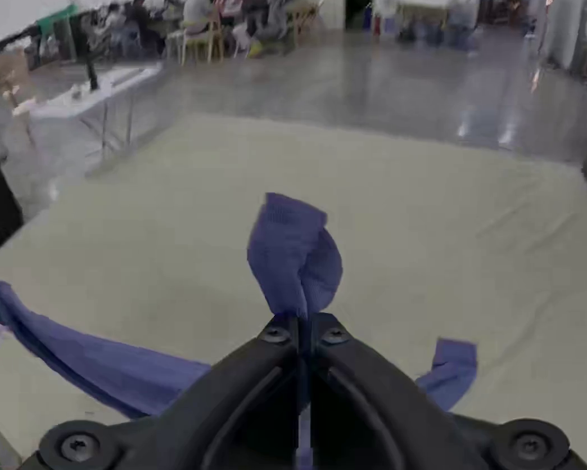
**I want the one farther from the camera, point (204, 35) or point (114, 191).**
Point (204, 35).

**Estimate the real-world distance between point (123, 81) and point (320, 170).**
~1.110 m.

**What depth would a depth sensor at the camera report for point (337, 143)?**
~1.230 m.

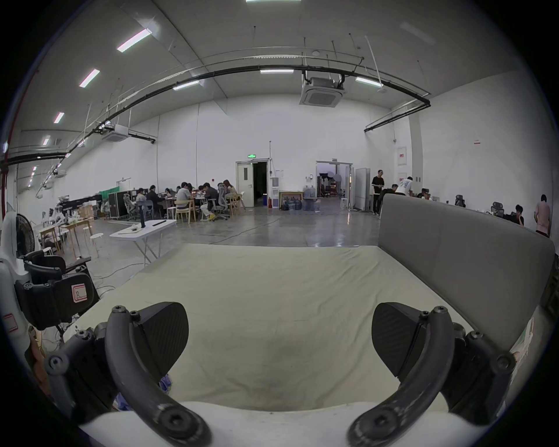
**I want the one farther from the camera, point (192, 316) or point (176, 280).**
Point (176, 280).

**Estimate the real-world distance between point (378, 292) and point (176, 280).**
~1.216 m.

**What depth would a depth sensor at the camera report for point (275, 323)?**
~0.626 m.

